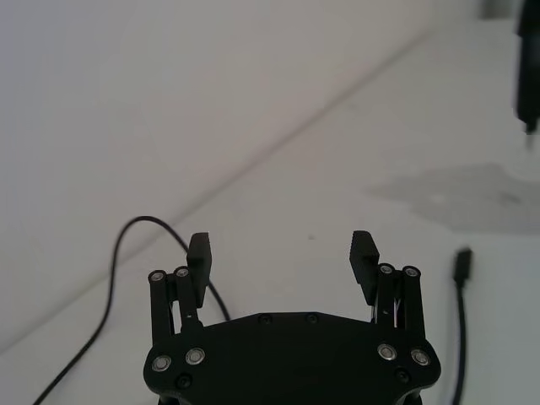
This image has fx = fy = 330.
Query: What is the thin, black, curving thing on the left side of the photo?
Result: It looks like a cable.
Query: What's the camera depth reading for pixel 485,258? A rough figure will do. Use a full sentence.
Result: The distance between the lens and pixel 485,258 is 27cm.
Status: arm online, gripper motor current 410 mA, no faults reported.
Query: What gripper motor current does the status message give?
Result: 410 mA
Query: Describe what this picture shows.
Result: A black two-fingered gripper is held open over a pale surface, with thin black cabling to the left and right and a blurry dark object at the upper right.
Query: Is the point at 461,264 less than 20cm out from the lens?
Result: no
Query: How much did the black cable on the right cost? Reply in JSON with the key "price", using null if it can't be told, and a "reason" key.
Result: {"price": null, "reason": "The photo doesn't show what the cable cost."}
